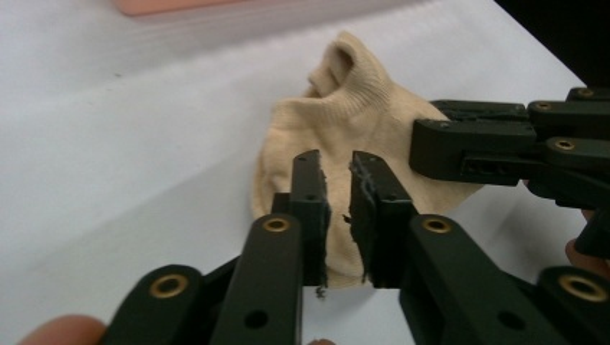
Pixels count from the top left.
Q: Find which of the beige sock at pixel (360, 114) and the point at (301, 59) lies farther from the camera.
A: My answer is the point at (301, 59).
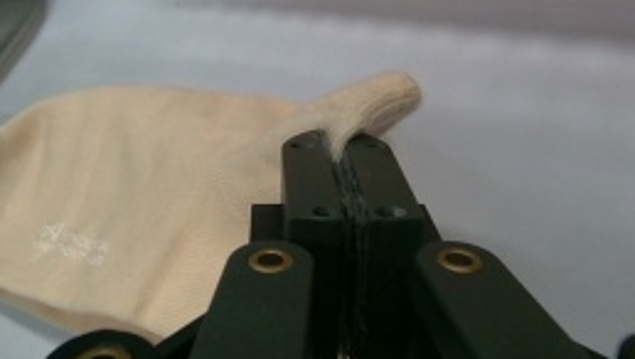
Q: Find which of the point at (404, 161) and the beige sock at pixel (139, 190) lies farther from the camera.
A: My answer is the beige sock at pixel (139, 190).
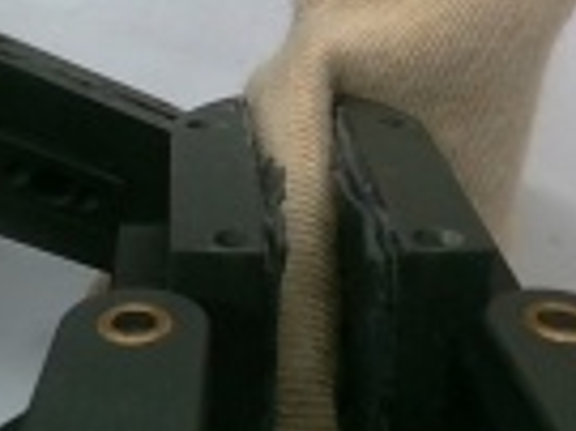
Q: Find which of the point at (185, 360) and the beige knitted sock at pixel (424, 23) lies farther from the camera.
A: My answer is the beige knitted sock at pixel (424, 23).
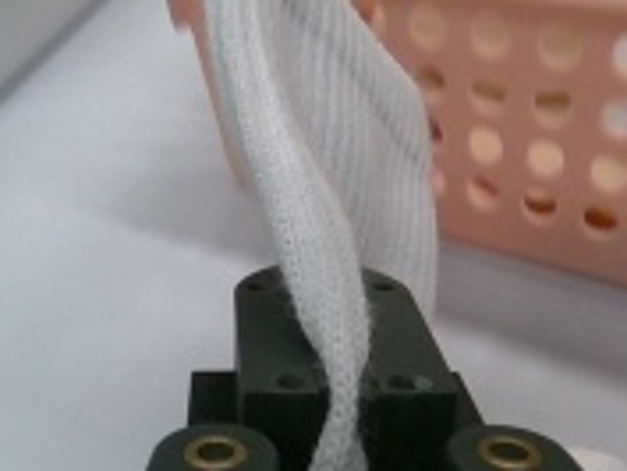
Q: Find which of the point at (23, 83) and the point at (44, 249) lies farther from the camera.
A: My answer is the point at (23, 83).
